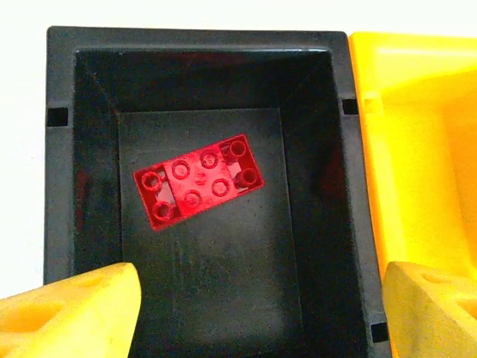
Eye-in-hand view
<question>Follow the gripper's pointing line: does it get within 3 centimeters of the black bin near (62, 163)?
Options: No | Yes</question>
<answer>No</answer>
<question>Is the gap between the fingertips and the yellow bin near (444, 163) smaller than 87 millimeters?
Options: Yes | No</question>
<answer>No</answer>
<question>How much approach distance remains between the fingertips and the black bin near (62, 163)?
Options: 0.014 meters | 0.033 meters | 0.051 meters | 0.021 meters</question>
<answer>0.033 meters</answer>
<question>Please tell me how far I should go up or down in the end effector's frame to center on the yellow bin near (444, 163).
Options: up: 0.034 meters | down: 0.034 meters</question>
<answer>down: 0.034 meters</answer>
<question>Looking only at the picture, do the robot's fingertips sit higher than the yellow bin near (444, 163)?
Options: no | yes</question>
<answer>no</answer>
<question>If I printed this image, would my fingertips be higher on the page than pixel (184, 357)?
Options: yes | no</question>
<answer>yes</answer>
